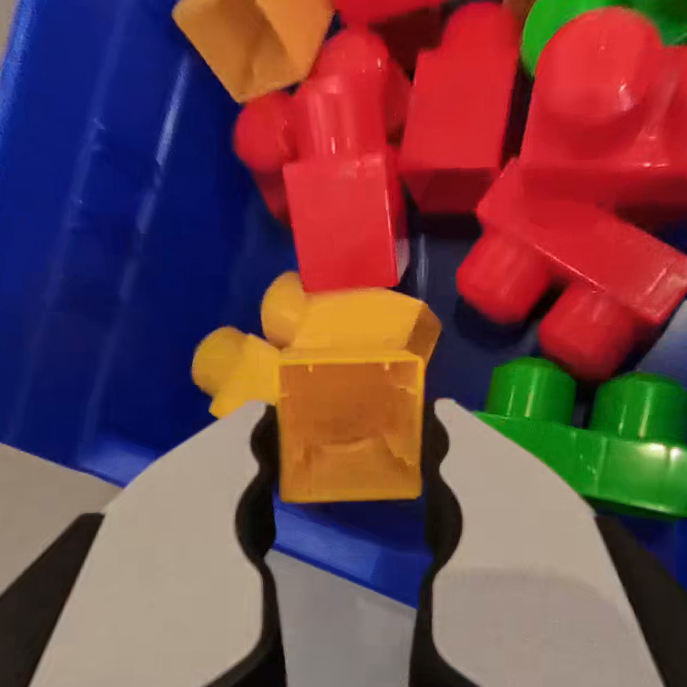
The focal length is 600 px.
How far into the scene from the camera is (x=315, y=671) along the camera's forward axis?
0.209 m

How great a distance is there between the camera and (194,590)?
2.94 inches

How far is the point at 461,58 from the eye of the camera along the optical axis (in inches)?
7.91

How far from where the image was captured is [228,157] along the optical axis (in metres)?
0.241

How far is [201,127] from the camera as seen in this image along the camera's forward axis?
227mm

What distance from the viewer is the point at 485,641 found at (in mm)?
67

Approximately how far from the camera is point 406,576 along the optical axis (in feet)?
0.512

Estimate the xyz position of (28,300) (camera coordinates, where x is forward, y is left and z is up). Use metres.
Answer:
(0.182, 0.092, 0.010)

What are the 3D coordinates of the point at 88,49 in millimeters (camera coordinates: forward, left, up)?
(189, 72, 79)

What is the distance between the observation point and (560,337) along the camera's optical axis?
177 millimetres

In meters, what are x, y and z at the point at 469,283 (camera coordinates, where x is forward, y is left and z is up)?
(0.192, -0.039, 0.016)

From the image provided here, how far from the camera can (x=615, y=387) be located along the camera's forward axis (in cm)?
17.0
